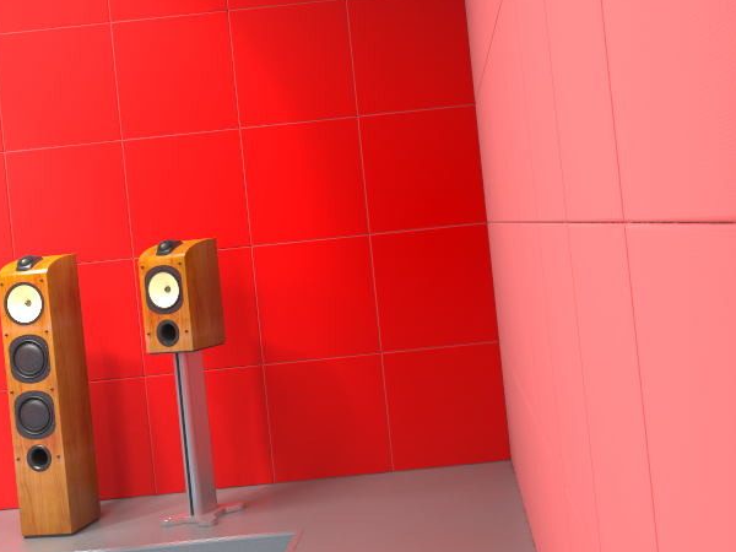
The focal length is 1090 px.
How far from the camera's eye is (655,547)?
3.53 ft

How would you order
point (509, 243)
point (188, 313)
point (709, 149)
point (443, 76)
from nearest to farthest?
1. point (709, 149)
2. point (509, 243)
3. point (188, 313)
4. point (443, 76)

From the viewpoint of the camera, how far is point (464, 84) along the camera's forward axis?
14.8 ft

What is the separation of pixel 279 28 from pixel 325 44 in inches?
8.2

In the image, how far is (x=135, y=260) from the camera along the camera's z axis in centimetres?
465

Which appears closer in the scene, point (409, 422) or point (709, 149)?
point (709, 149)

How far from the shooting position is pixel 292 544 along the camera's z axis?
12.2 feet

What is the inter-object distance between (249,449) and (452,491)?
0.95 metres

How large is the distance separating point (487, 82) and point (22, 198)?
227 cm

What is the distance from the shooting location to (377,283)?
4586 mm

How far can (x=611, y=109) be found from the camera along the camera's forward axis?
1.05 metres

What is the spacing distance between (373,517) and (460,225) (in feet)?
4.21

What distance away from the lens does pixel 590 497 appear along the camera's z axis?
5.34 ft

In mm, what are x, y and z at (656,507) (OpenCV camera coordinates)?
(277, 222, 1044)

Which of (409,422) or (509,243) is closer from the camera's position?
(509,243)

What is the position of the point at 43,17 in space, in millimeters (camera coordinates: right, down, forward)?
(-1369, -1093, 4629)

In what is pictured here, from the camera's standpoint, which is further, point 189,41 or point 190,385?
point 189,41

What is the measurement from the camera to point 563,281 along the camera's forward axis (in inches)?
66.4

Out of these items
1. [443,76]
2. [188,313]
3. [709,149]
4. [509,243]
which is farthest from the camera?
[443,76]

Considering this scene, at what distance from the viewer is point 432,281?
4.57 m

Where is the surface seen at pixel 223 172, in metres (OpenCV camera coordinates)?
(-0.61, -0.44, 4.61)

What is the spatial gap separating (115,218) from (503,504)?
2.01m

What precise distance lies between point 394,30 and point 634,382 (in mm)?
3621
